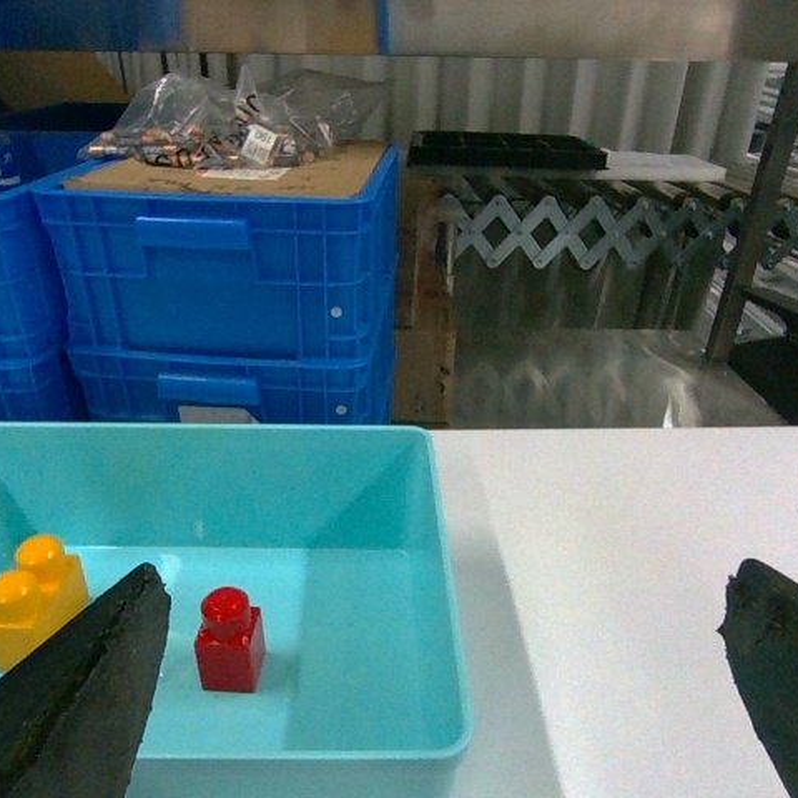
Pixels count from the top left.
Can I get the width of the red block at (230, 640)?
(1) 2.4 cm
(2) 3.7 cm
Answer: 2
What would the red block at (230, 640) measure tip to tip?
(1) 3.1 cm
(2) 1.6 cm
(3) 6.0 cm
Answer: 3
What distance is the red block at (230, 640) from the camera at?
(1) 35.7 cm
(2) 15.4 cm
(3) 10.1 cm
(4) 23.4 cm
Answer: 1
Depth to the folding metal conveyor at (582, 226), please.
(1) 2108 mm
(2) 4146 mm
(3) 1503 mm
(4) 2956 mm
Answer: 3
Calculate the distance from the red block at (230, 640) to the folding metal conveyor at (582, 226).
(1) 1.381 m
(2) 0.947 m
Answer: 1
